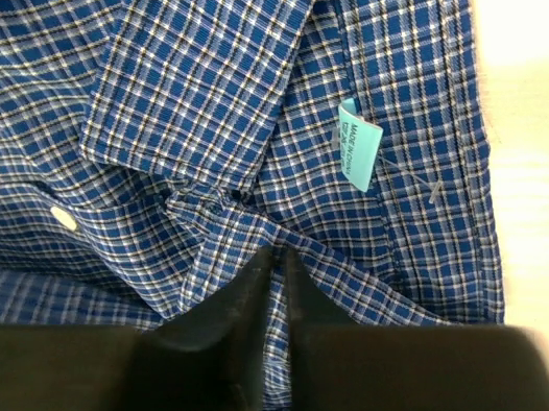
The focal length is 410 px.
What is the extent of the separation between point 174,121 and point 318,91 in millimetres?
45

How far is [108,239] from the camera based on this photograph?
0.15 metres

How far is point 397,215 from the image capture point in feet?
0.44

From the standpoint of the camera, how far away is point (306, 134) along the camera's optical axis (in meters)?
0.13

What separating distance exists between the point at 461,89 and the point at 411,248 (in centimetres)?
5.4

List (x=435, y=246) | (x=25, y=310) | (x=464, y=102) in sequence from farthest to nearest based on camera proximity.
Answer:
(x=25, y=310) → (x=435, y=246) → (x=464, y=102)

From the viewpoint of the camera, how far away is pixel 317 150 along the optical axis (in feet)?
0.43

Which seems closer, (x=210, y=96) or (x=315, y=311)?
(x=315, y=311)

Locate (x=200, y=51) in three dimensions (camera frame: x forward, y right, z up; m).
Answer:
(0.117, -0.021, 0.044)

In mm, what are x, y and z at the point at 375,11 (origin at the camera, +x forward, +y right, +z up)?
(108, 27, 52)

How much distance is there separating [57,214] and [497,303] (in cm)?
16.9

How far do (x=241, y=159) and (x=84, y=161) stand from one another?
0.05 metres

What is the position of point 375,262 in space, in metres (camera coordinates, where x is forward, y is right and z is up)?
(0.144, 0.036, -0.020)

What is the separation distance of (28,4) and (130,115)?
40mm

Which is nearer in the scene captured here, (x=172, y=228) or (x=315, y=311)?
(x=315, y=311)

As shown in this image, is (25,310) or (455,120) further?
(25,310)

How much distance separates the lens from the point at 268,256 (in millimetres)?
135

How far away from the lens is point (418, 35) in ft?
0.35

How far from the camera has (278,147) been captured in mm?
134

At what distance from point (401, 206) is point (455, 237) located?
2.1 centimetres

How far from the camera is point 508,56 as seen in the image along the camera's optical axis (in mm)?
111

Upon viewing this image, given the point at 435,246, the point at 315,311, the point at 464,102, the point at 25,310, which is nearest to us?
the point at 315,311

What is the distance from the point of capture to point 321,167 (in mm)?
135
